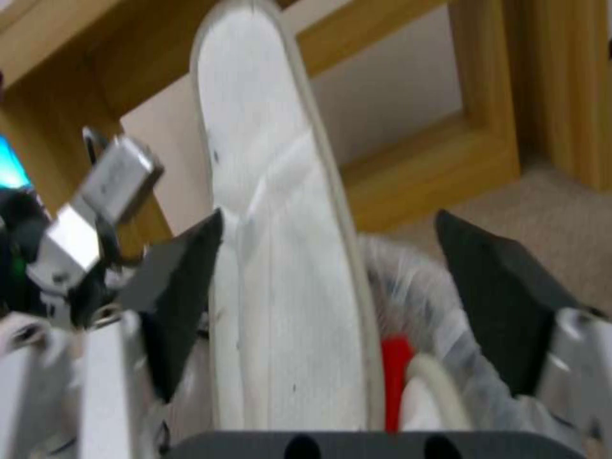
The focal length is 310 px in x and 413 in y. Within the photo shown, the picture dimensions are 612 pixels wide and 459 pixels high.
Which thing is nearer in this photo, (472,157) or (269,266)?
(269,266)

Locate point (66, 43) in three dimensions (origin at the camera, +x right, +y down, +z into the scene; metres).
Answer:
(-0.575, -0.320, 0.728)

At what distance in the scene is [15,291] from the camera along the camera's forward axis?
169 mm

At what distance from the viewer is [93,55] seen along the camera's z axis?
99.7 cm

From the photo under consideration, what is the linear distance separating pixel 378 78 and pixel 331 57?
19.81 inches

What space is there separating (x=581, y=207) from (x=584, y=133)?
13.5cm

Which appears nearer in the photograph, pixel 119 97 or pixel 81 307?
pixel 81 307

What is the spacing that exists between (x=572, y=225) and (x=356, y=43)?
546mm

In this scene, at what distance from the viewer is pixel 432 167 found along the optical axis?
34.10 inches

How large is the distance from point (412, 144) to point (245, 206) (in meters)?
0.99

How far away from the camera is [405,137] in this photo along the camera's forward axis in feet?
3.75

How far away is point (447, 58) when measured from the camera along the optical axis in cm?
116.1

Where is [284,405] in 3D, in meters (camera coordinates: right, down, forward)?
(-0.012, 0.064, 0.145)

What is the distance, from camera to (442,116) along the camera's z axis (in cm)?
121.8

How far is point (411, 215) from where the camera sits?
34.22 inches

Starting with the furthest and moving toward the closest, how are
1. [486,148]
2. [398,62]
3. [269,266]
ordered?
[398,62], [486,148], [269,266]

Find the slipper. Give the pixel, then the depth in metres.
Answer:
(280, 255), 0.161 metres

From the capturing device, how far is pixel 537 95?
81.2 cm
